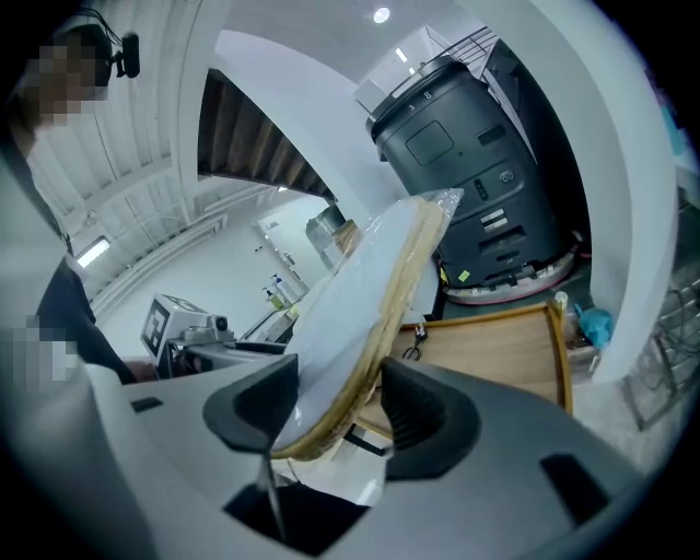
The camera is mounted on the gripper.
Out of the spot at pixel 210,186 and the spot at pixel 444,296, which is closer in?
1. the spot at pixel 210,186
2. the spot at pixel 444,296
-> 2. the spot at pixel 444,296
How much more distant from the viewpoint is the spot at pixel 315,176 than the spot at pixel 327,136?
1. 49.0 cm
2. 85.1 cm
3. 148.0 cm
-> 3. 148.0 cm
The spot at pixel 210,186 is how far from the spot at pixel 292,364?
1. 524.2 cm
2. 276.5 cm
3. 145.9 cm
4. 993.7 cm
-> 2. 276.5 cm
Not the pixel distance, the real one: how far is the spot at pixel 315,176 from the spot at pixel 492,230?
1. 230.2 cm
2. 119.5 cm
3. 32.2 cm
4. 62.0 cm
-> 1. 230.2 cm
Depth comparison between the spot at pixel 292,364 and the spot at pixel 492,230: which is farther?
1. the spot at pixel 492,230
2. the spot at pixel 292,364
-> 1. the spot at pixel 492,230
